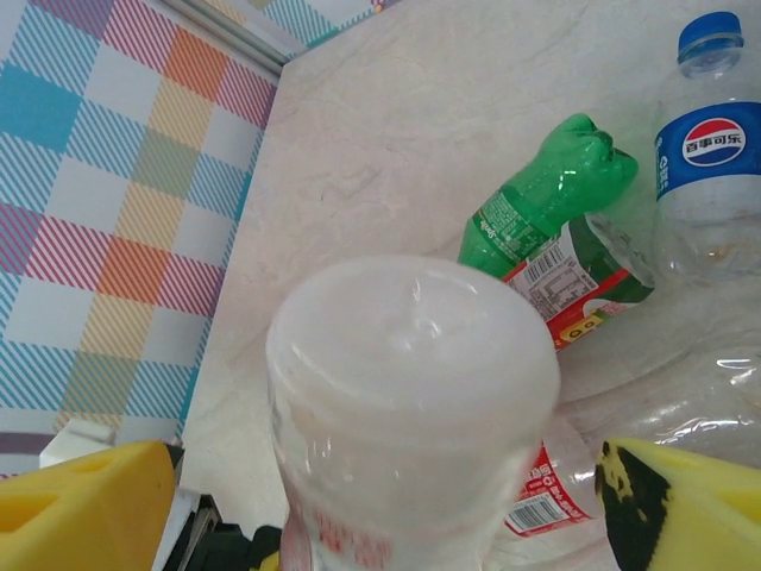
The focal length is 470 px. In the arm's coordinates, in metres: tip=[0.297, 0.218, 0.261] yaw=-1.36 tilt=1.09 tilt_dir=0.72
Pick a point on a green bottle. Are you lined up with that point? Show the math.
Green bottle: pixel (541, 196)
Where the gripper would land, going straight down: (691, 480)
Gap right in the image ~ -0.030 m
Gap up in the image ~ 0.171 m
Image right, in the arm's axes = (cos(yaw), sin(yaw)) = (cos(-1.36), sin(-1.36)) = (0.209, -0.978)
Image up, in the arm's axes = (-sin(yaw), cos(yaw)) = (0.978, 0.209)
Move = gap right * image right + gap up * image up = -0.030 * (0.209, -0.978) + 0.171 * (0.978, 0.209) = (0.161, 0.065) m
Goal = tip + move = (0.297, 0.218) + (0.161, 0.065) = (0.458, 0.283) m
Length of the move = sqrt(0.161**2 + 0.065**2) = 0.174 m
Lined up (within 0.02 m)? 0.174 >= 0.02, so no
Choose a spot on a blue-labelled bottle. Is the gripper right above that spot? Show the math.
Blue-labelled bottle: pixel (712, 143)
Where the gripper would land, going straight down: (691, 480)
Gap right in the image ~ 0.063 m
Gap up in the image ~ 0.156 m
Image right, in the arm's axes = (cos(yaw), sin(yaw)) = (cos(-1.36), sin(-1.36)) = (0.209, -0.978)
Image up, in the arm's axes = (-sin(yaw), cos(yaw)) = (0.978, 0.209)
Move = gap right * image right + gap up * image up = 0.063 * (0.209, -0.978) + 0.156 * (0.978, 0.209) = (0.166, -0.029) m
Goal = tip + move = (0.297, 0.218) + (0.166, -0.029) = (0.463, 0.189) m
Length of the move = sqrt(0.166**2 + (-0.029)**2) = 0.169 m
Lined up (within 0.02 m)? 0.169 >= 0.02, so no
